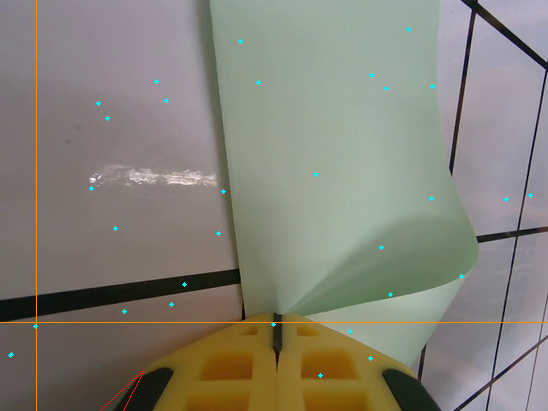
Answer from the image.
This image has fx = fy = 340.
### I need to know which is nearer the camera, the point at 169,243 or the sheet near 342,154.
the point at 169,243

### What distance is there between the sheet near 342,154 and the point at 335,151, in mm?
~3 mm

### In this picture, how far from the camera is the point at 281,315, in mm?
~89 mm

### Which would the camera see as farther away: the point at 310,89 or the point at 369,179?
the point at 369,179

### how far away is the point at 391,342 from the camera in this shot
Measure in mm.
~136 mm

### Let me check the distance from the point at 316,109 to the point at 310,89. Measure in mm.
~6 mm

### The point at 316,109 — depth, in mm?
~93 mm

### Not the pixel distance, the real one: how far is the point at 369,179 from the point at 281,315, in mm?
~53 mm

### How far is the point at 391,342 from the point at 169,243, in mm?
~106 mm

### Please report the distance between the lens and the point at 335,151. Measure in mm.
~100 mm

